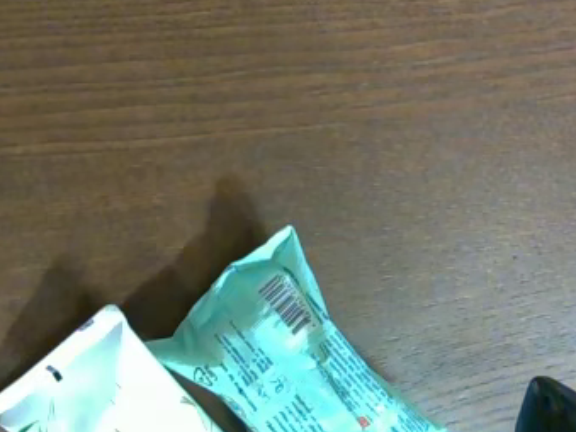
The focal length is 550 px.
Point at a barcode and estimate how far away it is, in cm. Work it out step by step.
Position in the image: (281, 293)
Edges: (268, 280), (306, 325)
Size in pixels = √((306 - 268)² + (325 - 280)²) = 59 px
Physical size ≈ 2.4 cm
Distance = focal length × physical size / size in pixels = 550 × 2.4 / 59 = 22.4 cm
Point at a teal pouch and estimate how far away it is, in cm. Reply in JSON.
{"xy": [257, 346], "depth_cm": 21.5}
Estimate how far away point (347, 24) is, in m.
0.23
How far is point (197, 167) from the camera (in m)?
0.23
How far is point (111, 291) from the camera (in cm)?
23.7
